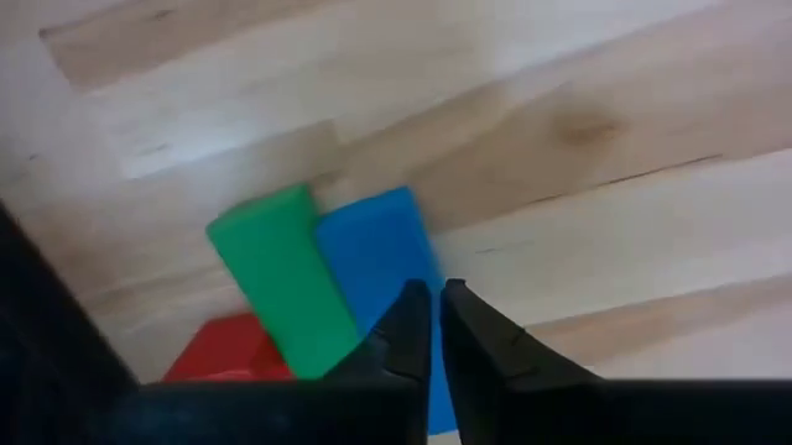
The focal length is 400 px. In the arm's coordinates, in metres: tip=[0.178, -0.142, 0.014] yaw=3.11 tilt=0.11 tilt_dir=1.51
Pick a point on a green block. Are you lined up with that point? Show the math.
Green block: at (262, 234)
Going straight down, the gripper lands at: (432, 267)
Error right in the picture ~ -0.049 m
Error up in the picture ~ 0.012 m
Picture right, in the arm's axes = (cos(yaw), sin(yaw)) = (cos(3.11), sin(3.11)) = (-1.000, 0.032)
Picture up, in the arm's axes = (-sin(yaw), cos(yaw)) = (-0.032, -1.000)
Move = error right * picture right + error up * picture up = -0.049 * (-1.000, 0.032) + 0.012 * (-0.032, -1.000) = (0.049, -0.014) m
Goal = tip + move = (0.178, -0.142) + (0.049, -0.014) = (0.227, -0.156) m
Length of the move = sqrt(0.049**2 + (-0.014)**2) = 0.051 m
Lined up (within 0.02 m)? 0.051 >= 0.02, so no
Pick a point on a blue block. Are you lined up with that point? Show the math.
Blue block: at (373, 240)
Going straight down, the gripper lands at: (432, 267)
Error right in the picture ~ -0.017 m
Error up in the picture ~ 0.010 m
Picture right, in the arm's axes = (cos(yaw), sin(yaw)) = (cos(3.11), sin(3.11)) = (-1.000, 0.032)
Picture up, in the arm's axes = (-sin(yaw), cos(yaw)) = (-0.032, -1.000)
Move = error right * picture right + error up * picture up = -0.017 * (-1.000, 0.032) + 0.010 * (-0.032, -1.000) = (0.017, -0.011) m
Goal = tip + move = (0.178, -0.142) + (0.017, -0.011) = (0.195, -0.153) m
Length of the move = sqrt(0.017**2 + (-0.011)**2) = 0.02025 m
Lined up (within 0.02 m)? 0.02025 >= 0.02, so no
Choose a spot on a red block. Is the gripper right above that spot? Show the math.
Red block: at (232, 354)
Going straight down, the gripper lands at: (432, 267)
Error right in the picture ~ -0.062 m
Error up in the picture ~ -0.025 m
Picture right, in the arm's axes = (cos(yaw), sin(yaw)) = (cos(3.11), sin(3.11)) = (-1.000, 0.032)
Picture up, in the arm's axes = (-sin(yaw), cos(yaw)) = (-0.032, -1.000)
Move = error right * picture right + error up * picture up = -0.062 * (-1.000, 0.032) + (-0.025) * (-0.032, -1.000) = (0.063, 0.023) m
Goal = tip + move = (0.178, -0.142) + (0.063, 0.023) = (0.241, -0.119) m
Length of the move = sqrt(0.063**2 + 0.023**2) = 0.067 m
Lined up (within 0.02 m)? 0.067 >= 0.02, so no
